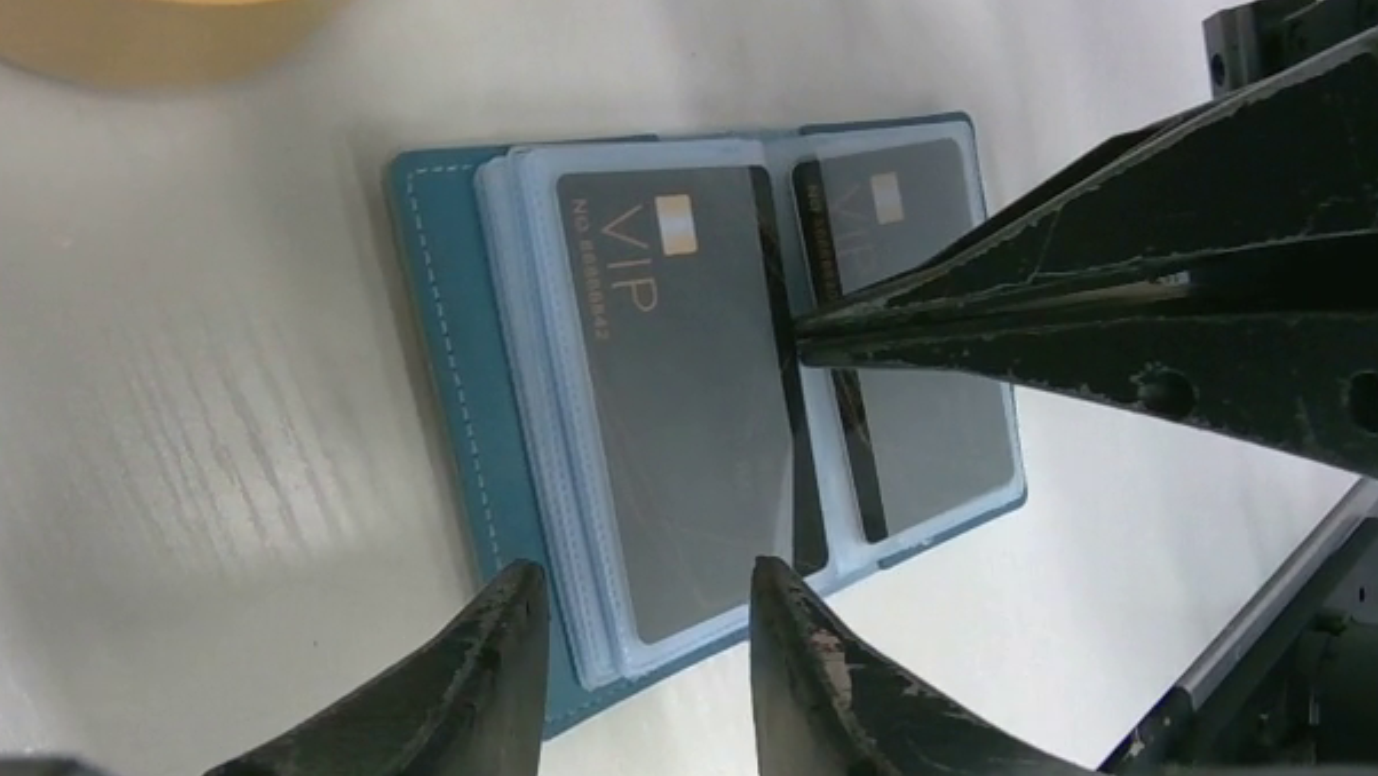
what depth is the black VIP card at pixel x=667, y=227 at
(Unit: inches) Leave out the unit. Answer: 7.4
What is the longest measurement of the black VIP card at pixel x=667, y=227 (inches)? Leave out the unit. Answer: 3.4
